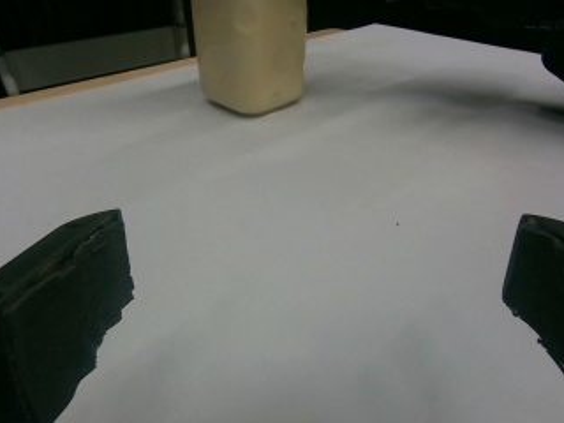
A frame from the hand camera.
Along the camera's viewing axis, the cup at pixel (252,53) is 0.324 m out.
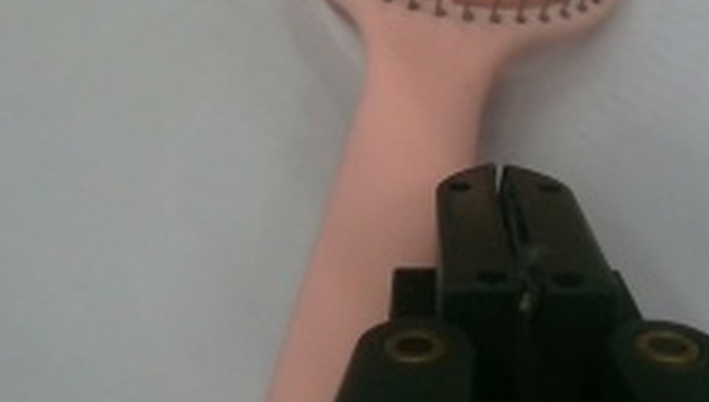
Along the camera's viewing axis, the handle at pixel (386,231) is 0.103 m out.
